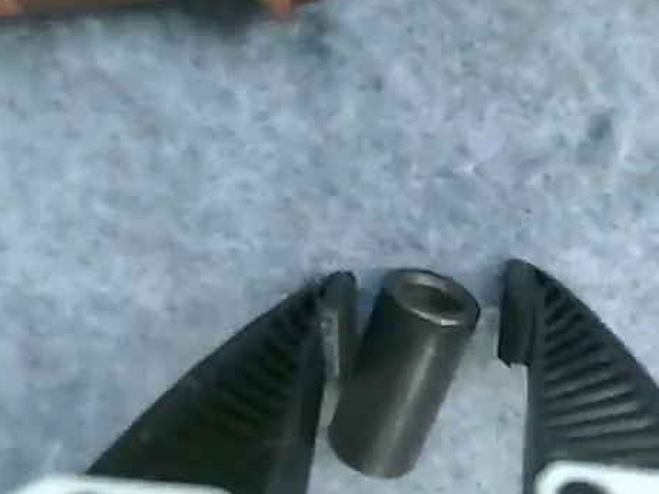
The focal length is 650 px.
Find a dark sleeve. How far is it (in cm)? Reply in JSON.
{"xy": [400, 381], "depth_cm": 10.6}
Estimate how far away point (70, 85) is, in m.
0.105
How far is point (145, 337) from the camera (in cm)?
11.9
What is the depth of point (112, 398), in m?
0.123
